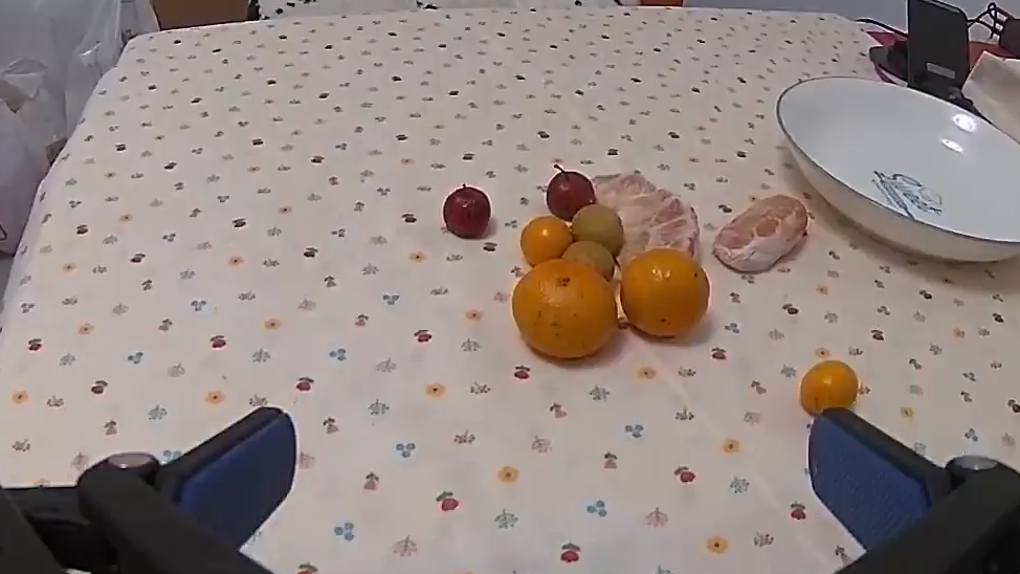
> left or right: which way does the white bowl at pixel (909, 166) go to reach the small orange citrus at pixel (560, 307)?
Left.
> The small orange citrus at pixel (560, 307) wider than 98 millimeters? Answer yes or no.
No.
> The white bowl at pixel (909, 166) doesn't move. Which direction in the frame, up or down, does the small orange citrus at pixel (560, 307) have to travel to reach it?
Up.
> The small orange citrus at pixel (560, 307) stays put; to reach it, must the white bowl at pixel (909, 166) move farther from the camera or closer to it?
Closer.
